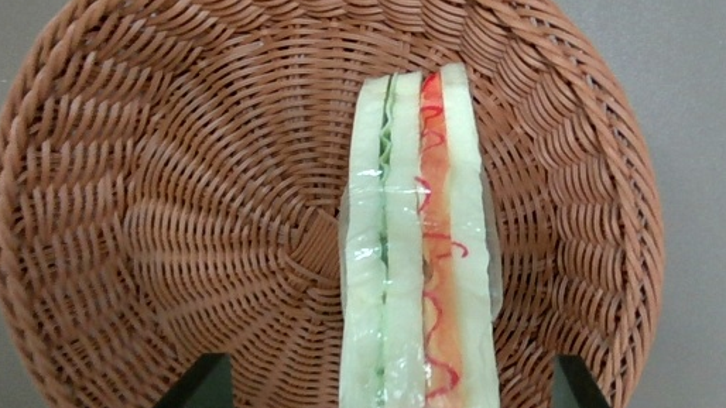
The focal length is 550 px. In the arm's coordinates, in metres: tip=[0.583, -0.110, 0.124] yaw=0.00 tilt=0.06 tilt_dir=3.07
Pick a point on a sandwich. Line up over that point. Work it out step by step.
Sandwich: at (417, 285)
Where the gripper would land: (398, 357)
Error right in the image ~ 0.004 m
Error up in the image ~ 0.017 m
Image right, in the arm's axes = (cos(yaw), sin(yaw)) = (cos(0.00), sin(0.00)) = (1.000, 0.000)
Image up, in the arm's axes = (-sin(yaw), cos(yaw)) = (0.000, 1.000)
Move = error right * image right + error up * image up = 0.004 * (1.000, 0.000) + 0.017 * (0.000, 1.000) = (0.004, 0.017) m
Target = tip + move = (0.583, -0.110) + (0.004, 0.017) = (0.587, -0.093) m
Length of the move = sqrt(0.004**2 + 0.017**2) = 0.017 m
Lined up before the move (within 0.02 m)? 0.017 < 0.02, so yes
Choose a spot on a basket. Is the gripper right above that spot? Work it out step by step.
Basket: at (151, 165)
Where the gripper would land: (398, 357)
Error right in the image ~ -0.136 m
Error up in the image ~ 0.047 m
Image right, in the arm's axes = (cos(yaw), sin(yaw)) = (cos(0.00), sin(0.00)) = (1.000, 0.000)
Image up, in the arm's axes = (-sin(yaw), cos(yaw)) = (0.000, 1.000)
Move = error right * image right + error up * image up = -0.136 * (1.000, 0.000) + 0.047 * (0.000, 1.000) = (-0.136, 0.047) m
Target = tip + move = (0.583, -0.110) + (-0.136, 0.047) = (0.447, -0.063) m
Length of the move = sqrt((-0.136)**2 + 0.047**2) = 0.144 m
Lined up (within 0.02 m)? 0.144 >= 0.02, so no
